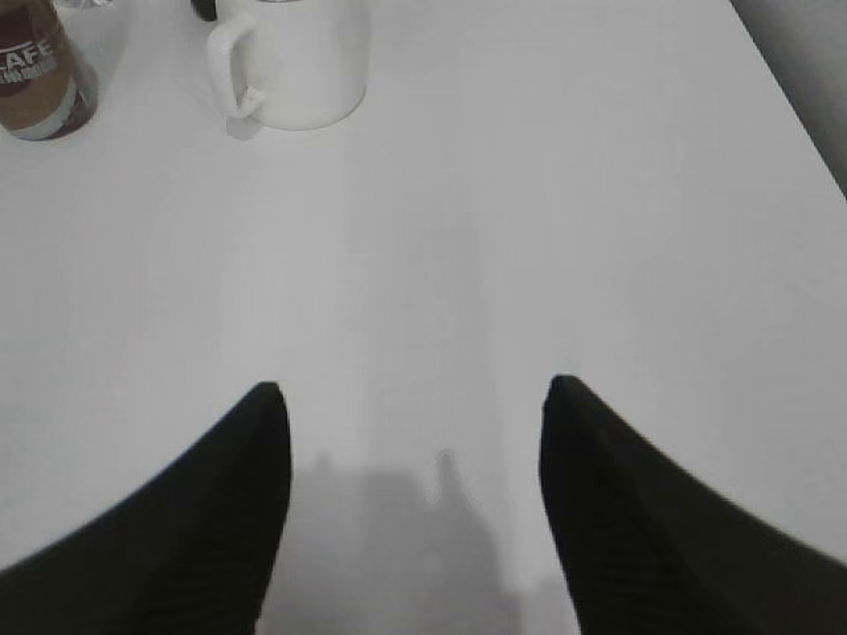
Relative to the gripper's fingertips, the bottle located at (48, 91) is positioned 205 mm to the left, 24 mm up and 292 mm forward.
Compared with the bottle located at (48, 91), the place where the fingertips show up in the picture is lower.
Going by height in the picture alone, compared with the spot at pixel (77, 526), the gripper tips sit higher.
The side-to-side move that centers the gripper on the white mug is 70 mm to the left.
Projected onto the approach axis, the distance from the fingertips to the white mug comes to 295 mm.
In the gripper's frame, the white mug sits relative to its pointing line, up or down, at 41 mm up.
